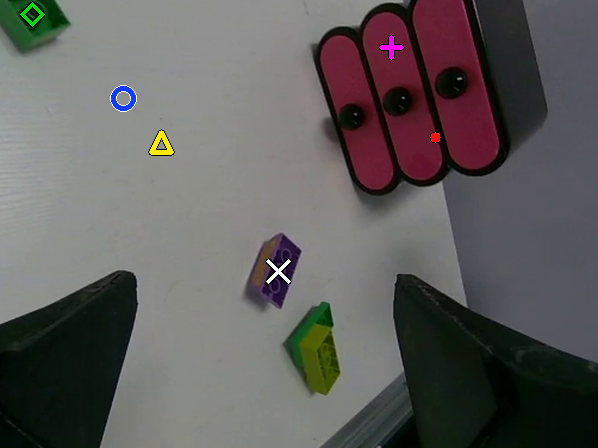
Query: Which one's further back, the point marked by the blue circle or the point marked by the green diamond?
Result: the point marked by the blue circle
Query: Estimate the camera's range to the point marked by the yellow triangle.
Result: 37.5 cm
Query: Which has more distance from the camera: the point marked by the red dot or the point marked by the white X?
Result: the point marked by the red dot
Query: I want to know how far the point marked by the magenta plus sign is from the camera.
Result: 48.8 cm
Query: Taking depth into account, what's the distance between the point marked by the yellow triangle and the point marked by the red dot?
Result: 28.1 cm
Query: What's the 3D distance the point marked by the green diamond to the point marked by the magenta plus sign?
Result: 33.3 cm
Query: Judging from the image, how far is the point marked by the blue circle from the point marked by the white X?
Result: 19.6 cm
